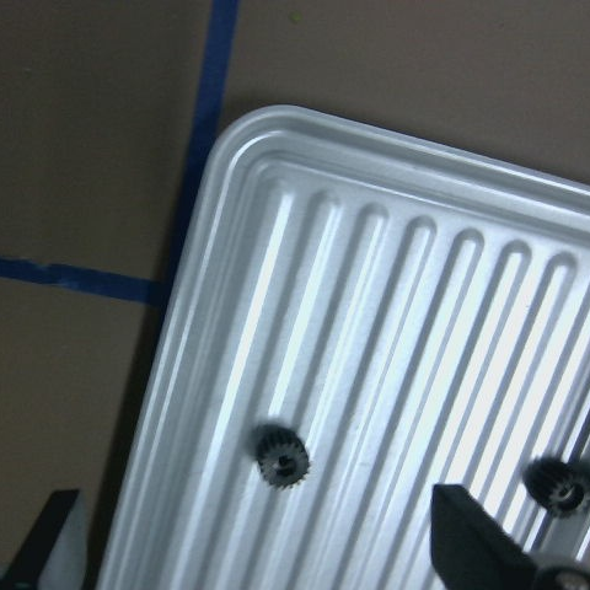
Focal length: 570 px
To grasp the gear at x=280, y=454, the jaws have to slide right.
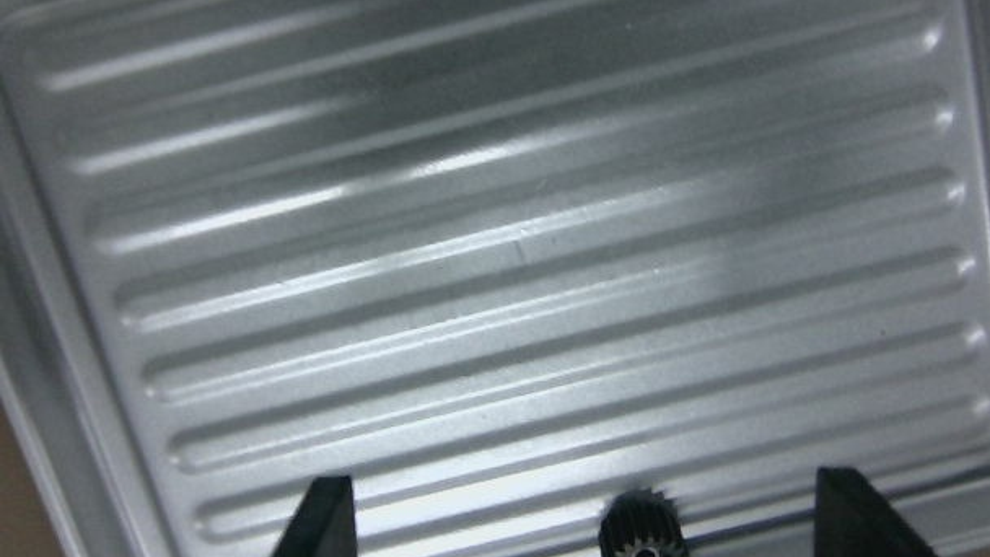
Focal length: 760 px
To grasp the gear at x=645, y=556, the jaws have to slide right.
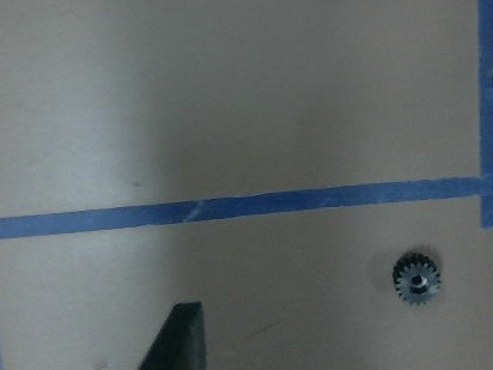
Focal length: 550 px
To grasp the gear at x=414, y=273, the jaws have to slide right.
